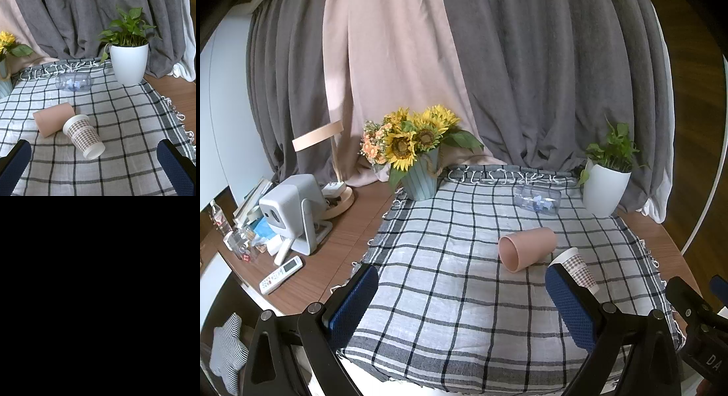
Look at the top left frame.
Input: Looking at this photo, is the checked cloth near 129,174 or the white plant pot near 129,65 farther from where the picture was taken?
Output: The white plant pot
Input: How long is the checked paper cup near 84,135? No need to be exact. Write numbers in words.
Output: Eleven centimetres
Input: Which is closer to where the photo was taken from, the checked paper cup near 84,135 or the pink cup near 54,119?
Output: The checked paper cup
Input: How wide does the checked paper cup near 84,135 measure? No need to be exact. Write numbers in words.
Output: Six centimetres
